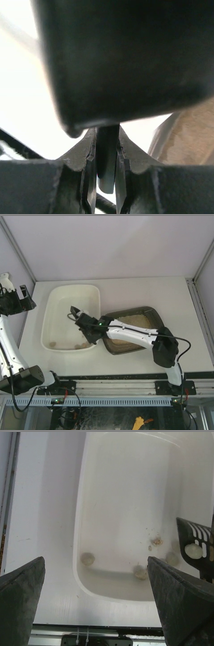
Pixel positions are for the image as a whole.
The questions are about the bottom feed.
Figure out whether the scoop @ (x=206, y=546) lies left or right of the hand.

For the scoop @ (x=206, y=546), it's right.

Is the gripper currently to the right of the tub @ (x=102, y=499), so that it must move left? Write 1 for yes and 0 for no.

0

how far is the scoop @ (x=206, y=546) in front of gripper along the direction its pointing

About 3.8 inches, forward only.

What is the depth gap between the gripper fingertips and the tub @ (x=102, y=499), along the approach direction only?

About 12.0 inches.

